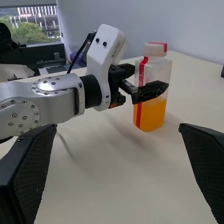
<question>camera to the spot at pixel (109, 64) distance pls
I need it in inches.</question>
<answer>9.9</answer>
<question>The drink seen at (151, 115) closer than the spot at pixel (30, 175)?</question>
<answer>no</answer>
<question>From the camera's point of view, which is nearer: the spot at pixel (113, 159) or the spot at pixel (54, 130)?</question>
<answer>spot at pixel (54, 130)</answer>
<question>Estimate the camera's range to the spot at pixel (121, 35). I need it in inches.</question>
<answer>9.3</answer>
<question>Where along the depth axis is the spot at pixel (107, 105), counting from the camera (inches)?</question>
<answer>11.1</answer>
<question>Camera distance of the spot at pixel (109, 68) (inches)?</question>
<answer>10.8</answer>
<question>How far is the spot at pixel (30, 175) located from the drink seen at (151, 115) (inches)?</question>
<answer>11.7</answer>
